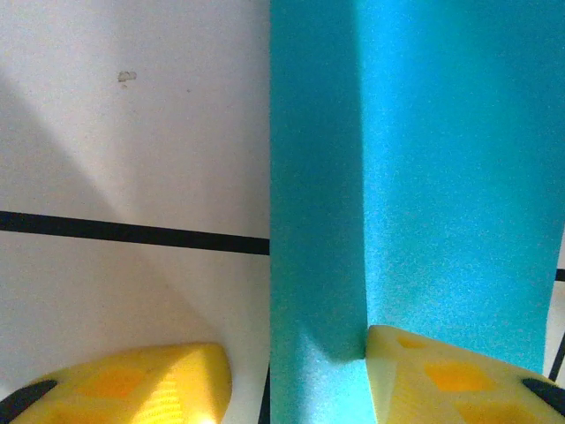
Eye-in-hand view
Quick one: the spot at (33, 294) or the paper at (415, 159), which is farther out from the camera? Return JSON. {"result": "paper at (415, 159)"}
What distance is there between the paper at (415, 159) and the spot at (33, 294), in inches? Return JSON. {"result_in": 3.4}
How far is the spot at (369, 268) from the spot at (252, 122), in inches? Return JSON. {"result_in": 1.9}
